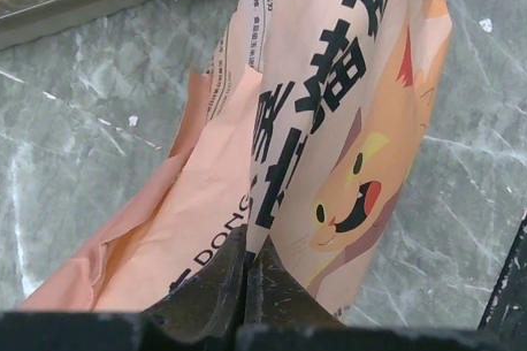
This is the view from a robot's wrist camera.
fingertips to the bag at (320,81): 57 mm
